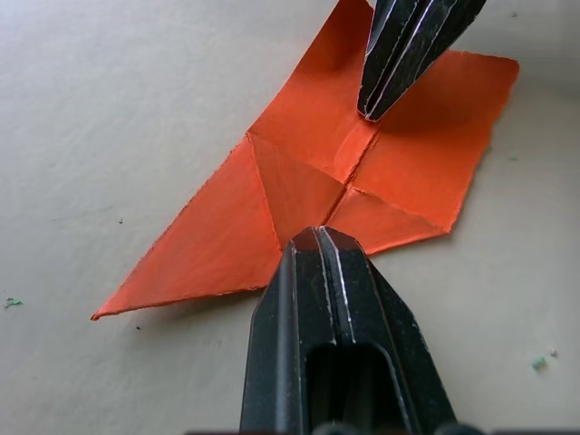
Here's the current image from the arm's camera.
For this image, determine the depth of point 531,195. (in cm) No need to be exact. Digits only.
12
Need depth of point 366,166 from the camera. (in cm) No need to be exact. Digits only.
12
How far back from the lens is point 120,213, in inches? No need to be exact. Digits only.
4
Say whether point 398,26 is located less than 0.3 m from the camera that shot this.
Yes.
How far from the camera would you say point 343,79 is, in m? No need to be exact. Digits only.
0.13
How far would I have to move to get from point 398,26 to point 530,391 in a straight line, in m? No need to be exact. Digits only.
0.11
